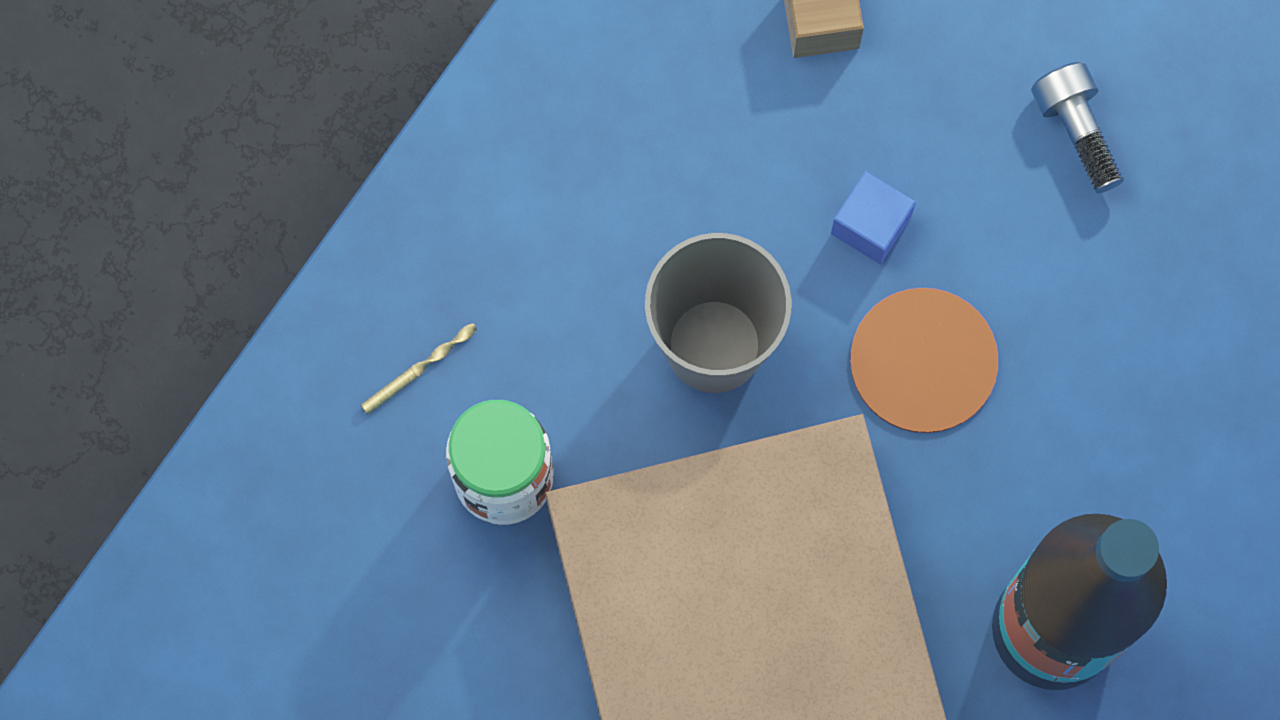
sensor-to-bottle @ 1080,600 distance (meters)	1.65
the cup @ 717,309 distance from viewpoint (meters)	1.92
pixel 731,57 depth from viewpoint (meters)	1.96
